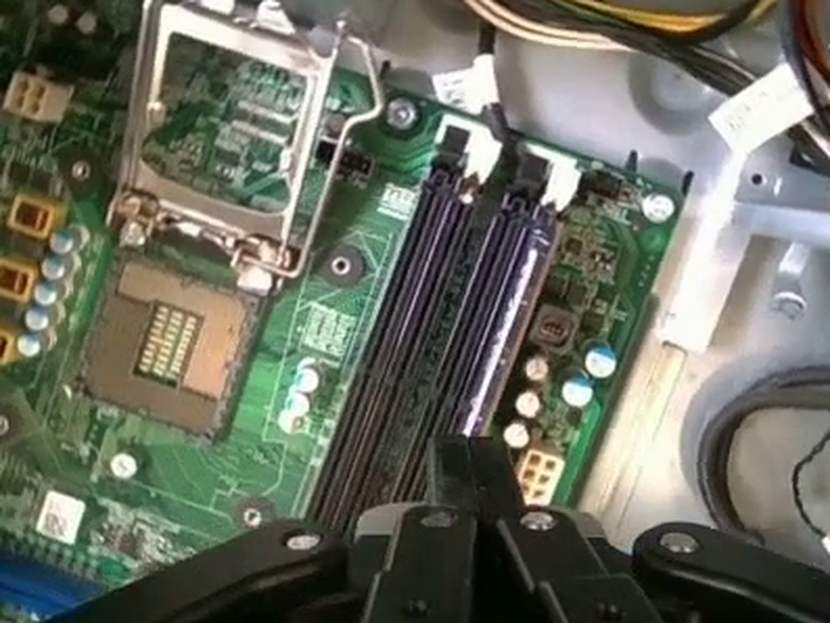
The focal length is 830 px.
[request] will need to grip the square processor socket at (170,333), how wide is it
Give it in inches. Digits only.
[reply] 1.7
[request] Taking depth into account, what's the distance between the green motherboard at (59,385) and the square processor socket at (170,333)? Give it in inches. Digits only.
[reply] 1.4
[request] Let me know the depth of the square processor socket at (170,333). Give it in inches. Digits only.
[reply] 8.9
